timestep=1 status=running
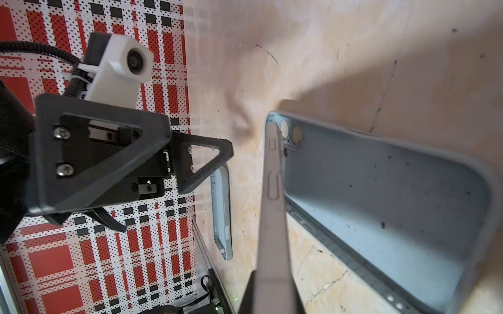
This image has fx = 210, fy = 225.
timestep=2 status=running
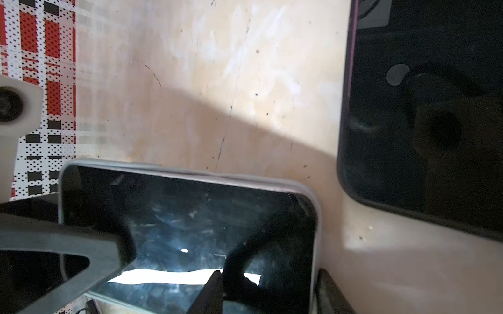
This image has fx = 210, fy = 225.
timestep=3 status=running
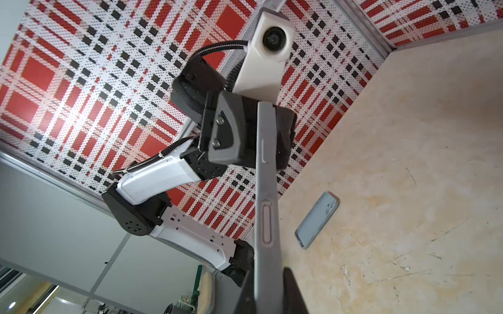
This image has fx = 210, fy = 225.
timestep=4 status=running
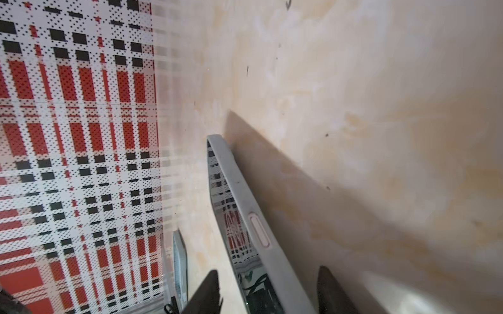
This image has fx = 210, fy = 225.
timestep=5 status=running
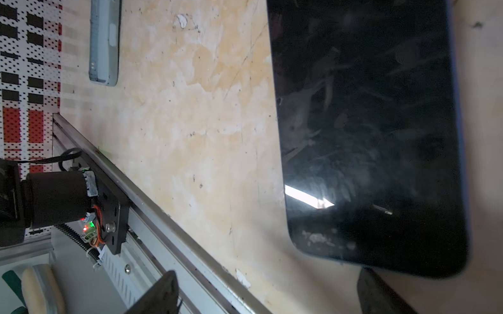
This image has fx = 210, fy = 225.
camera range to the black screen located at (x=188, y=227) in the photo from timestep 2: 10.8cm.
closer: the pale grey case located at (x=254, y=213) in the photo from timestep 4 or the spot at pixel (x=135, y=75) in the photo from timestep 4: The pale grey case located at (x=254, y=213) in the photo from timestep 4.
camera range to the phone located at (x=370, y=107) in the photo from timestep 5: 8.3cm.
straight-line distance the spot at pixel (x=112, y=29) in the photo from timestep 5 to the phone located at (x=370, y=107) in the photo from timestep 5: 29.4cm.
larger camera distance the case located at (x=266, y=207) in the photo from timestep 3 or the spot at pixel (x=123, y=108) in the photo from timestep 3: The spot at pixel (x=123, y=108) in the photo from timestep 3.
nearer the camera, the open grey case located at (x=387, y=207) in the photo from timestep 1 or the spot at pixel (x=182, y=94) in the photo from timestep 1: The open grey case located at (x=387, y=207) in the photo from timestep 1.
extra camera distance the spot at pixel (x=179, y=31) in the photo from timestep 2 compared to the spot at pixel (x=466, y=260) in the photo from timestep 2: 11.8cm.
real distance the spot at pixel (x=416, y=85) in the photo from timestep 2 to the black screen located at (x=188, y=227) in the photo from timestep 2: 10.7cm.
